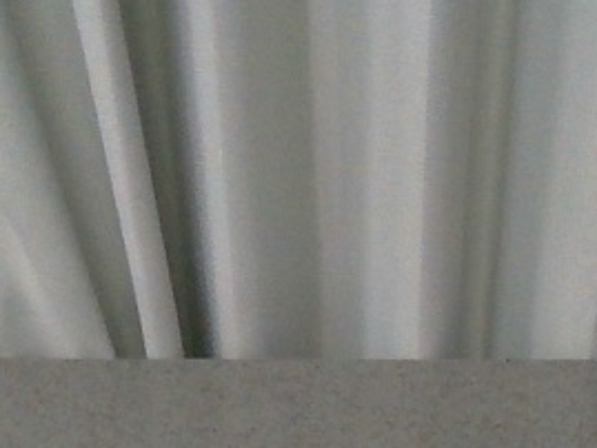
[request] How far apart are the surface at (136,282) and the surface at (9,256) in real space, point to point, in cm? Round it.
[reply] ~9 centimetres
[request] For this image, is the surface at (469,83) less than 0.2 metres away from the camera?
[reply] no
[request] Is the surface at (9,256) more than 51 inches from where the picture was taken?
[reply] no
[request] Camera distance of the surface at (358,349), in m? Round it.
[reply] ~0.70 metres
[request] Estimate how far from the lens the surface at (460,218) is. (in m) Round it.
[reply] ~0.64 metres
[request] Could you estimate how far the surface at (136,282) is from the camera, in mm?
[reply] ~642 millimetres
